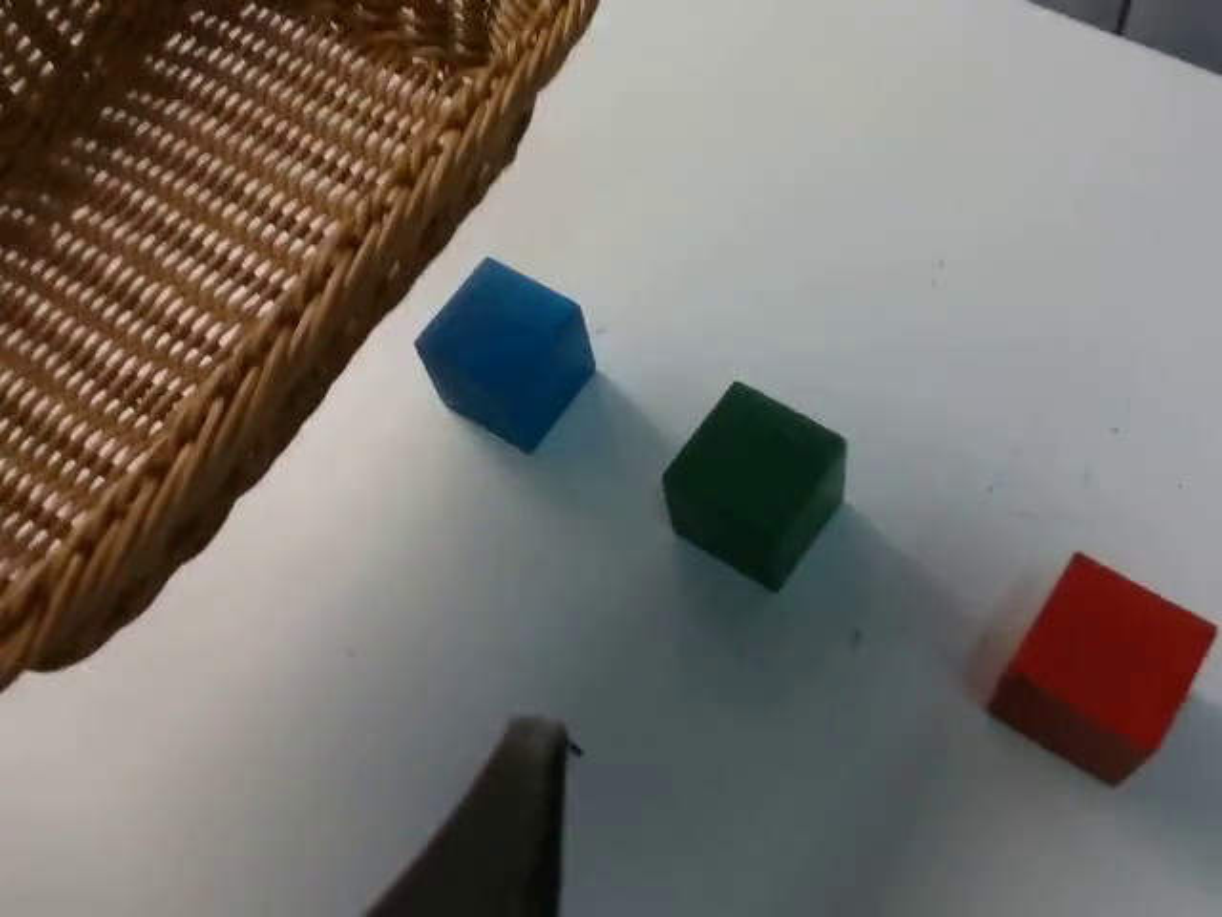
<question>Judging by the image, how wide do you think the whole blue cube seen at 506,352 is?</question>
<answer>2.6in</answer>
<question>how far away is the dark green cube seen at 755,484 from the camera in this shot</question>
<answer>15.9in</answer>
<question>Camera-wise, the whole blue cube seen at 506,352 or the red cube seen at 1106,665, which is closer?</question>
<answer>the red cube</answer>
